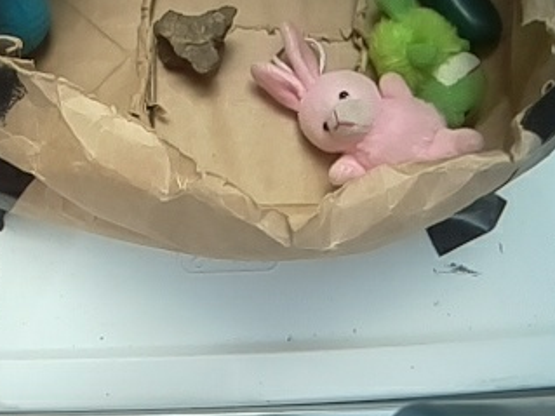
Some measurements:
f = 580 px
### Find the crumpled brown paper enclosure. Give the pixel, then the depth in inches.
(x=136, y=178), 6.4 in

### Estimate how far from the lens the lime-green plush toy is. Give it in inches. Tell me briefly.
It's about 11.2 in away.

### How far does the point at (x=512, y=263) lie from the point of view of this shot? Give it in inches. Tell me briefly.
That's 12.3 in.

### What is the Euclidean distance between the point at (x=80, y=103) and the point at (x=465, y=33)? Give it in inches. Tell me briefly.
Best guess: 8.3 in.

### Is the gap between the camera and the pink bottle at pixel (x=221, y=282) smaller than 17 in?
I'd need a view that shows the pink bottle, and this one doesn't.

